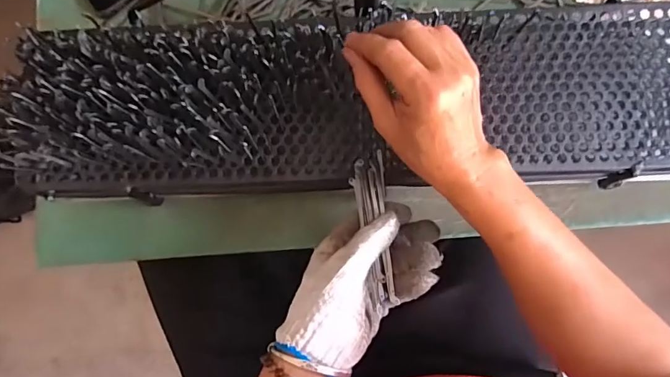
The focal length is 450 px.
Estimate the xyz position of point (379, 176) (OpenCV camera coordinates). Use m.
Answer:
(0.038, -0.010, 0.373)

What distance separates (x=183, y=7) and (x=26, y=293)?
3.269 feet

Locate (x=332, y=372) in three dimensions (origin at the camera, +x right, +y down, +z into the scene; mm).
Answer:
(-1, 130, 314)

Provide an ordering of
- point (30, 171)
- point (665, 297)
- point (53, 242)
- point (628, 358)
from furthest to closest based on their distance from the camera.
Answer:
point (665, 297)
point (53, 242)
point (30, 171)
point (628, 358)

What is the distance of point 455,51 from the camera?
29.7cm

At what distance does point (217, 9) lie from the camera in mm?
501

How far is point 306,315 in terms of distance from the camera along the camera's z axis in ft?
1.019

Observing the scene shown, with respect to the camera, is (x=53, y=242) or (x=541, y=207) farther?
(x=53, y=242)

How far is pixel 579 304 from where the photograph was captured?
0.981 ft

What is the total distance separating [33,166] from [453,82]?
359mm

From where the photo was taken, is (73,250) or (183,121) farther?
(73,250)

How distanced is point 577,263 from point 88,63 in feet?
1.321

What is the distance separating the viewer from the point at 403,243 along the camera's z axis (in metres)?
0.365

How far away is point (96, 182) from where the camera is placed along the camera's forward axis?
411 mm

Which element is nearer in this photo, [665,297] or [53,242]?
[53,242]

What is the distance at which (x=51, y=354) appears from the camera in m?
1.139

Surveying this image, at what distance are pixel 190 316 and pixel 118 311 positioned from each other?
0.693m

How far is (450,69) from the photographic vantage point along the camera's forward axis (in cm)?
27.7

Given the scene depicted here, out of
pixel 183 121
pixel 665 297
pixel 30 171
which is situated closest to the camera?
pixel 183 121

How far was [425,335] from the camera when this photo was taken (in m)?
0.440

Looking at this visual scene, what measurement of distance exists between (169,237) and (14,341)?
0.958 meters

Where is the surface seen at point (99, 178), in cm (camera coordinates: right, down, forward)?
(-20.4, -0.8, 40.9)

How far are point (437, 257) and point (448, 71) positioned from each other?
0.453 ft
